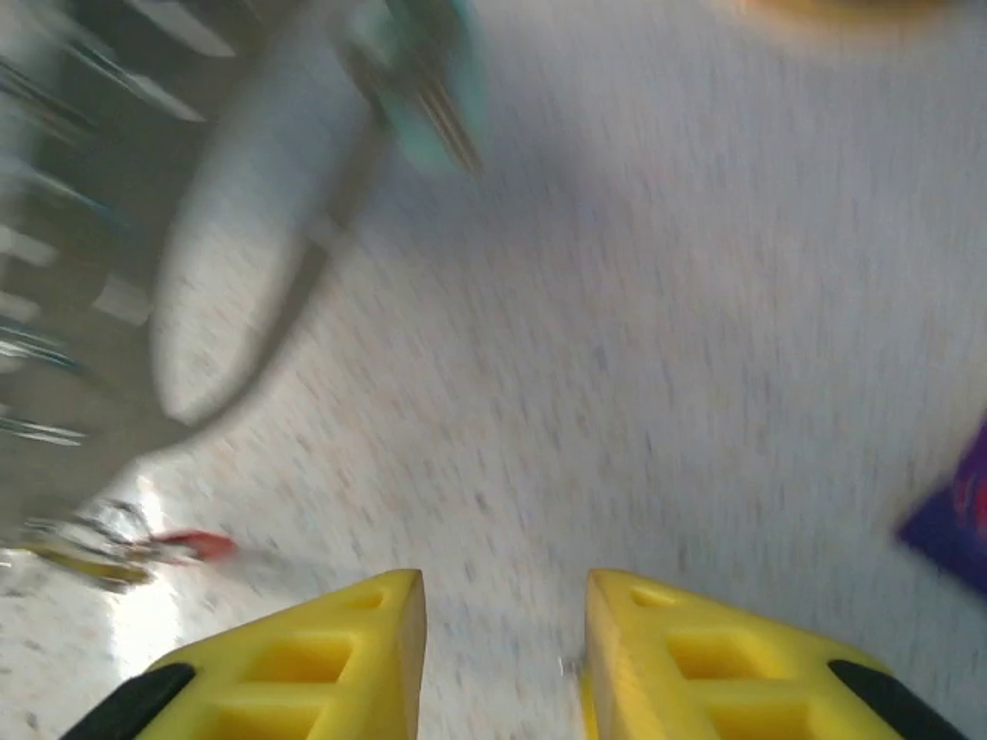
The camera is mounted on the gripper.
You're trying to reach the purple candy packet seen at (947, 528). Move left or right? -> Right
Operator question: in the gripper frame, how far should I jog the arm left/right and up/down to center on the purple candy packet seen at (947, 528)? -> Right by 6.0 in, down by 2.5 in
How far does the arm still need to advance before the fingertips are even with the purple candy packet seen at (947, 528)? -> 3.6 in
